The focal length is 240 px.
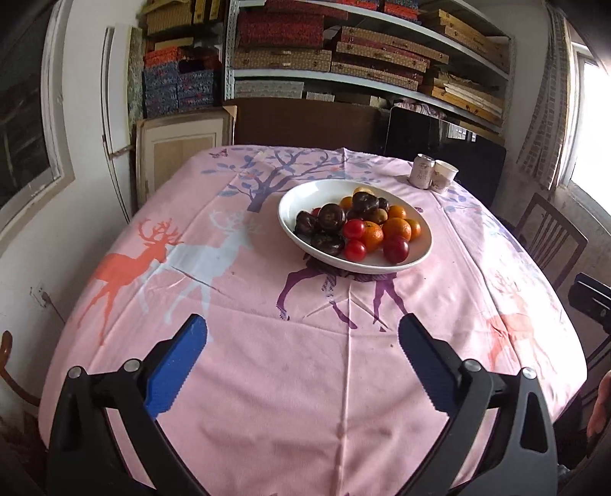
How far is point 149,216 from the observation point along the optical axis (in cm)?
35.4

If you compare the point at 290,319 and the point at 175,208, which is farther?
the point at 175,208

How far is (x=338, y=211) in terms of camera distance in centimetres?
31.7

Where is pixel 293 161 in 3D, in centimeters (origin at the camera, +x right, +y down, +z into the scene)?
(-2.5, -25.0, 62.5)

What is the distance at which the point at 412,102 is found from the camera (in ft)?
3.718

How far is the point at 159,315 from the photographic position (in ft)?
0.723

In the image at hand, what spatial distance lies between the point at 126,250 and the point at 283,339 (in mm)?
268

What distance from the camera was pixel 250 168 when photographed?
567 millimetres

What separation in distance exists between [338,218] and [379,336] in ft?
0.533

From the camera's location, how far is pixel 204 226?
0.355 meters

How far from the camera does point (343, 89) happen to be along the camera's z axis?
3.769 ft

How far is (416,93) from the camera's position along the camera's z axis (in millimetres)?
1053

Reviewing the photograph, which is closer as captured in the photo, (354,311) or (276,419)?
(276,419)

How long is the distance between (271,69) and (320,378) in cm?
137.1

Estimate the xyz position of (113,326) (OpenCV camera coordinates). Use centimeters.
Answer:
(-21.2, 8.4, 19.0)

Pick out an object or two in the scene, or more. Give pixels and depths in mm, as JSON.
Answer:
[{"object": "pink deer tablecloth", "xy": [290, 382], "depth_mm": 191}, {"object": "white oval bowl", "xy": [294, 202], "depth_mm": 397}]

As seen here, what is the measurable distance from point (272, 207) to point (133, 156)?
1.375 metres

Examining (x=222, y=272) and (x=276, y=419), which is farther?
(x=222, y=272)
